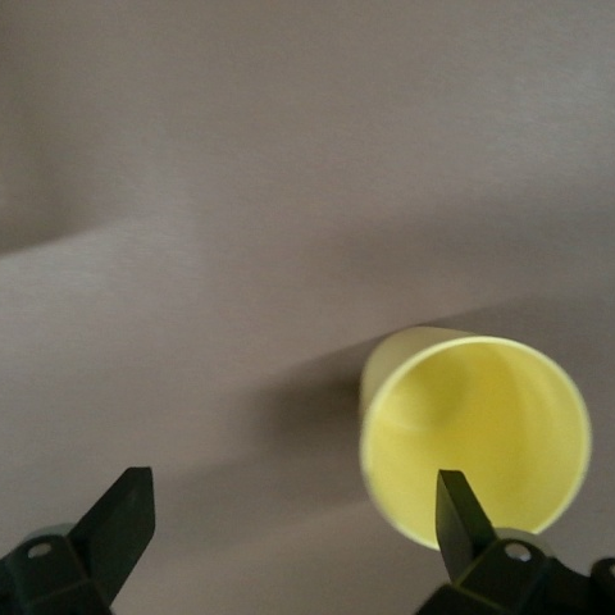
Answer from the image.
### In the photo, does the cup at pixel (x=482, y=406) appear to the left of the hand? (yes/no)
no

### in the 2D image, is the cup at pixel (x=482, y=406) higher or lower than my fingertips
higher

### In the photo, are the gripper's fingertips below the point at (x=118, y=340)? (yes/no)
yes

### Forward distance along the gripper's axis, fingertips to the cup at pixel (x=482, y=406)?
approximately 6.1 cm

